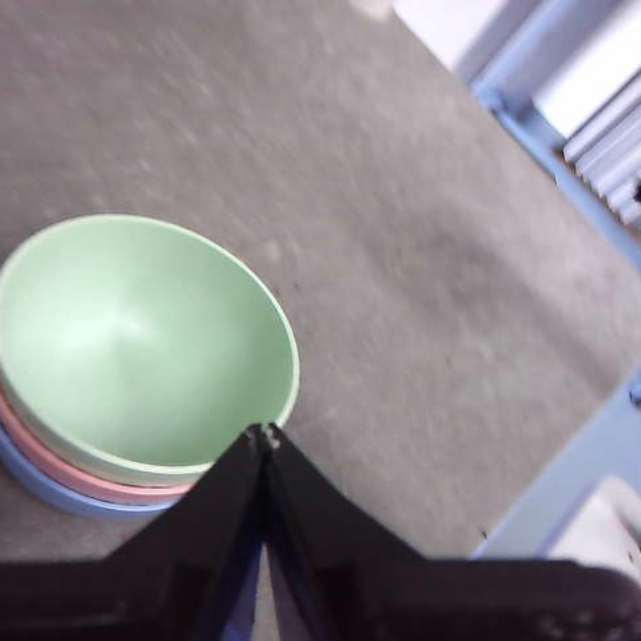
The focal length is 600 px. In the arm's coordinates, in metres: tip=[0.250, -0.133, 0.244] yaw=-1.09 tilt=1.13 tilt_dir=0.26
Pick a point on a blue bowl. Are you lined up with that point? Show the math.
Blue bowl: pixel (52, 492)
Where the gripper would land if it went straight down: below the image
Offset right in the image: about -0.027 m
Offset up in the image: about 0.060 m
Image right, in the arm's axes = (cos(yaw), sin(yaw)) = (cos(-1.09), sin(-1.09)) = (0.462, -0.887)
Image up, in the arm's axes = (-sin(yaw), cos(yaw)) = (0.887, 0.462)
Move = offset right * image right + offset up * image up = -0.027 * (0.462, -0.887) + 0.060 * (0.887, 0.462) = (0.041, 0.052) m
Goal = tip + move = (0.250, -0.133) + (0.041, 0.052) = (0.291, -0.081) m
Length of the move = sqrt(0.041^2 + 0.052^2) = 0.066 m
Lined up (within 0.02 m)? 0.066 >= 0.02, so no
